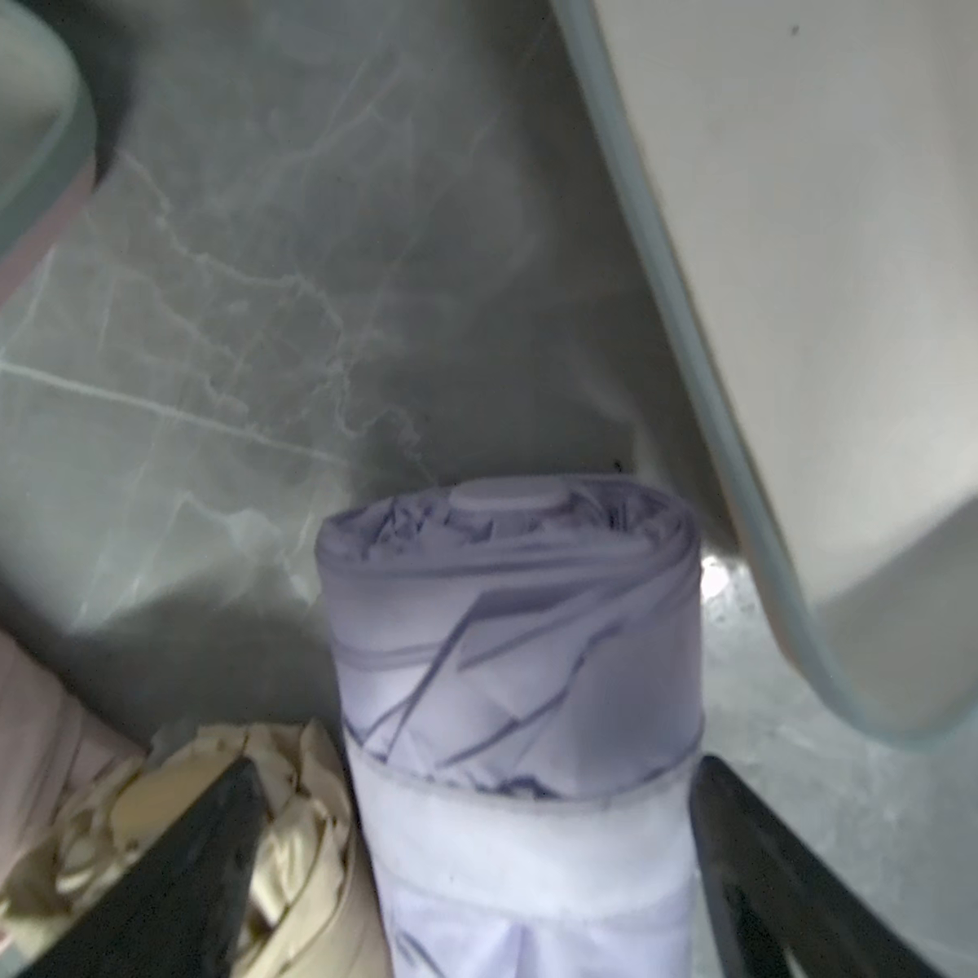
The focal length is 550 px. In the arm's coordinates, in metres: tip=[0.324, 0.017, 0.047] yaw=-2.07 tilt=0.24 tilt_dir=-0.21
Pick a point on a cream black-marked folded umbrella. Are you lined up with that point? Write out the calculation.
Cream black-marked folded umbrella: at (304, 856)
Where the gripper would land: (463, 788)
Error right in the image ≈ -0.031 m
Error up in the image ≈ -0.022 m
Image right, in the arm's axes = (cos(yaw), sin(yaw)) = (cos(-2.07), sin(-2.07)) = (-0.479, -0.878)
Image up, in the arm's axes = (-sin(yaw), cos(yaw)) = (0.878, -0.479)
Move = error right × image right + error up × image up = -0.031 × (-0.479, -0.878) + (-0.022) × (0.878, -0.479) = (-0.004, 0.038) m
New position = tip + move = (0.324, 0.017) + (-0.004, 0.038) = (0.320, 0.055) m
Distance to move = √((-0.004)² + 0.038²) = 0.038 m
Lined up (within 0.02 m)? 0.038 ≥ 0.02, so no
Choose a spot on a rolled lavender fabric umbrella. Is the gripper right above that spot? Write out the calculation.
Rolled lavender fabric umbrella: at (507, 645)
Where the gripper would land: (463, 788)
Error right in the image ≈ 0.006 m
Error up in the image ≈ 0.026 m
Image right, in the arm's axes = (cos(yaw), sin(yaw)) = (cos(-2.07), sin(-2.07)) = (-0.479, -0.878)
Image up, in the arm's axes = (-sin(yaw), cos(yaw)) = (0.878, -0.479)
Move = error right × image right + error up × image up = 0.006 × (-0.479, -0.878) + 0.026 × (0.878, -0.479) = (0.020, -0.018) m
New position = tip + move = (0.324, 0.017) + (0.020, -0.018) = (0.344, -0.001) m
Distance to move = √(0.020² + (-0.018)²) = 0.027 m
Lined up (within 0.02 m)? 0.027 ≥ 0.02, so no
